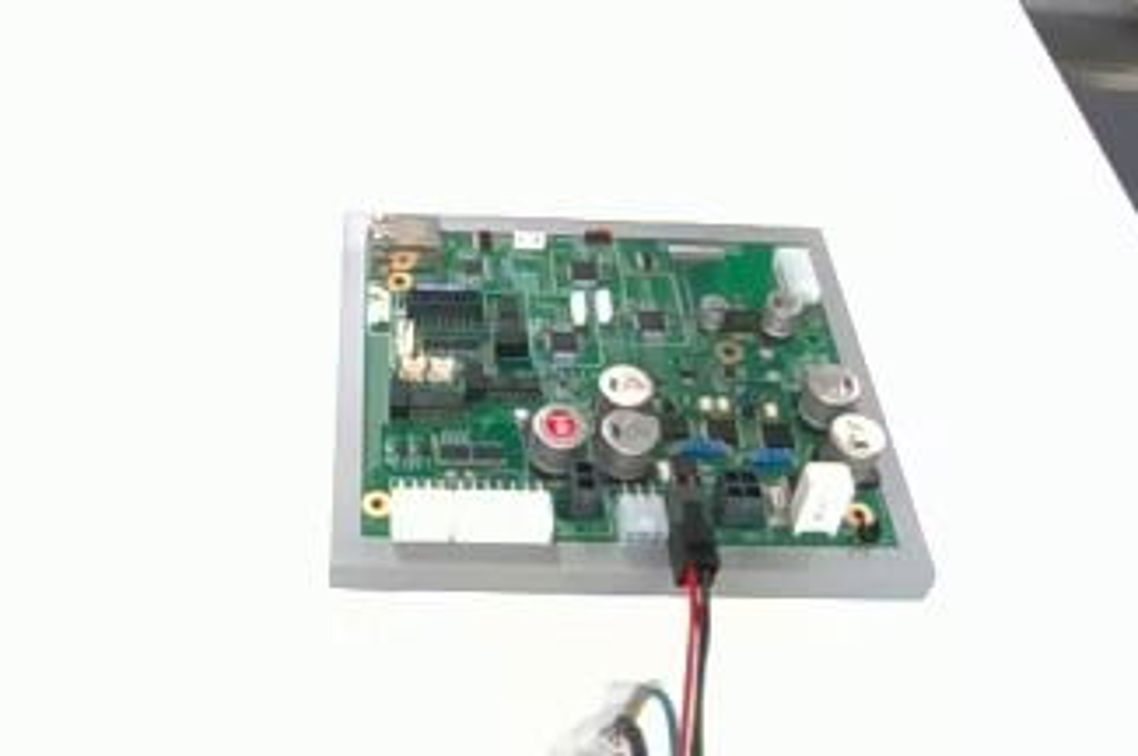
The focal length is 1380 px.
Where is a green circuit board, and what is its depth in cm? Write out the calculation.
Pixel: (460, 355)
Endpoints: (365, 377), (799, 390)
Apparent size = √((799 - 365)² + (390 - 377)²) = 434 px
Actual size ≈ 16.1 cm
Depth = focal length · actual size / apparent size = 1380 · 16.1 / 434 = 51.2 cm
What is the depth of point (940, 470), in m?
0.669
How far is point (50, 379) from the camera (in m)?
0.672
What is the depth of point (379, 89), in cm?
86.7
